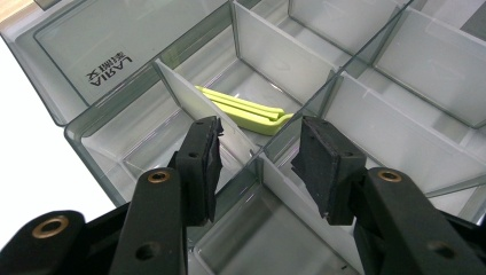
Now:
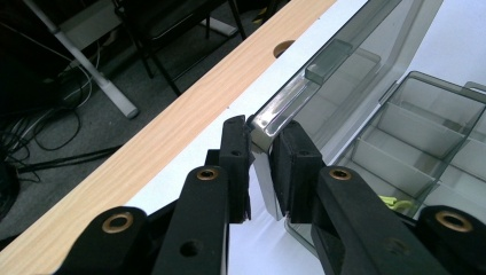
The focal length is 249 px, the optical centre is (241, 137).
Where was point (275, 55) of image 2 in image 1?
out of view
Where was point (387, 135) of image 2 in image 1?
[301, 27]
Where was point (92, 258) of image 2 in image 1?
on the gripper
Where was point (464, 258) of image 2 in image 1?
on the gripper
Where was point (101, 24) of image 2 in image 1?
out of view
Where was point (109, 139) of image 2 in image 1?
hidden
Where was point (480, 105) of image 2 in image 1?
out of view
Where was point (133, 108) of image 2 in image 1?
hidden
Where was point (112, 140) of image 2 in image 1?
hidden
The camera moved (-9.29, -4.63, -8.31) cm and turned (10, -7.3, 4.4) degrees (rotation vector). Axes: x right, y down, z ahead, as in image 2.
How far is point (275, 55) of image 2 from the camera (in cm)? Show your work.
Match in image 1: out of view, so can't triangulate
Depth ≈ 39.2 cm
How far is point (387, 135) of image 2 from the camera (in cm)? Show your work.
Match in image 1: (301, 27)
Lens distortion: small
Without the rotation = (301, 27) rotated by (-10, 7.3, -4.4) degrees = (324, 67)
Parallax in y = 67 − 135 = -68 px
Pixels from centre = 67 − 137 = -70 px
Depth = (focal length × move down − pixels from centre × move ahead) / parallax = (249 × (-4.63) − (-70) × (-8.31)) / (-68) = (-1152.87 − 581.7) / (-68) = -1734.57 / (-68) = 25.5 cm
